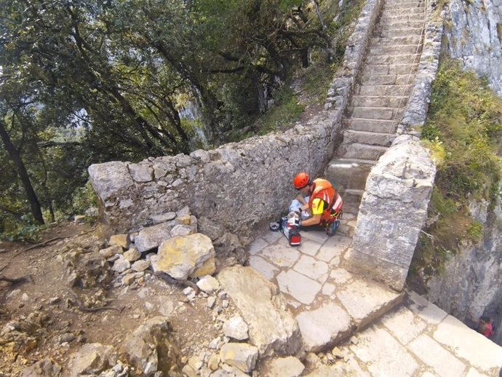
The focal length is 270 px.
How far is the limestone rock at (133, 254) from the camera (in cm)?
345.8
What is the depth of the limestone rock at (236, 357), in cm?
264.6
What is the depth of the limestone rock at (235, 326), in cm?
285.2
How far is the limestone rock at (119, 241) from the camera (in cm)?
355.3
